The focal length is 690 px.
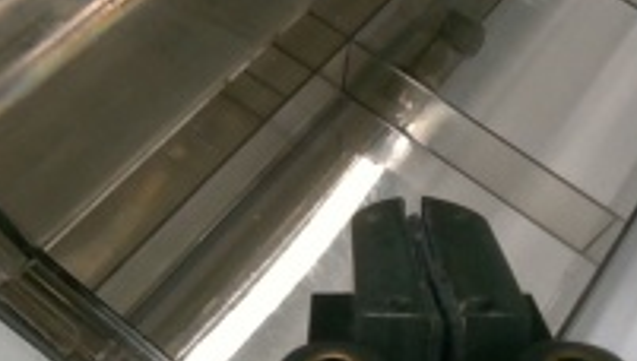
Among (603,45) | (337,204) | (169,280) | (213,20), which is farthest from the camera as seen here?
(603,45)

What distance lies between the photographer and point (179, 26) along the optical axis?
0.097 metres

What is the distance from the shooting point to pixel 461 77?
0.209m

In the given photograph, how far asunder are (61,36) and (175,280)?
0.077m

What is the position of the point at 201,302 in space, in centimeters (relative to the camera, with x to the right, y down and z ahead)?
(-2.9, 3.0, 16.9)

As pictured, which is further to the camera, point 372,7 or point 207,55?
point 372,7

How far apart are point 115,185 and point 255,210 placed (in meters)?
0.063

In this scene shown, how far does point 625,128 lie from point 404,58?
0.070m

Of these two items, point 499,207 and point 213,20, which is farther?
point 499,207

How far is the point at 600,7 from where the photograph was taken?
0.738ft

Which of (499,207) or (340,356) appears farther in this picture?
(499,207)

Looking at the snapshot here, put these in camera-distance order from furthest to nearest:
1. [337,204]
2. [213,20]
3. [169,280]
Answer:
1. [337,204]
2. [169,280]
3. [213,20]

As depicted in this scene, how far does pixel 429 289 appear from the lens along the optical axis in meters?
0.087

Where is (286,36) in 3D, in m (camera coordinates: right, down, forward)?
(-0.006, -0.026, 0.126)

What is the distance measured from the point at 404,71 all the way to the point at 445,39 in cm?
2.1

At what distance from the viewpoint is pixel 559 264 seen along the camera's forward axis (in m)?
0.179

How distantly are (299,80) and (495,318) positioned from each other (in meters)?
0.078

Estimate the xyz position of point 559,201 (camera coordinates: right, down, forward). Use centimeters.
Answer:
(6.7, 0.6, 18.8)

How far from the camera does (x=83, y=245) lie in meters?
0.105

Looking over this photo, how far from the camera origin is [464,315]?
0.252 feet

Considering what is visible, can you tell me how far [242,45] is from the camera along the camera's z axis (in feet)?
0.377

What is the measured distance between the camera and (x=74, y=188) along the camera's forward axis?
96 mm
